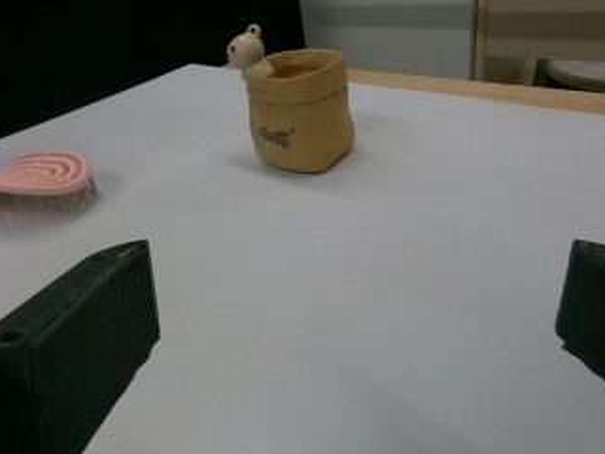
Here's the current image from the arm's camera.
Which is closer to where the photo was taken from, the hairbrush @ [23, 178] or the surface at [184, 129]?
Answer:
The hairbrush @ [23, 178].
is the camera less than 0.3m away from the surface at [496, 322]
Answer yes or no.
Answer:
Yes.
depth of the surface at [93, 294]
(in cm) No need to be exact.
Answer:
7cm.
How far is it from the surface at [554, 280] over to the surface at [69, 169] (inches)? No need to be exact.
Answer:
14in.
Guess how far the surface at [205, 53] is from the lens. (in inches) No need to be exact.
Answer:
56in.
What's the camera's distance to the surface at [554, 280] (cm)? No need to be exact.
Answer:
20cm.
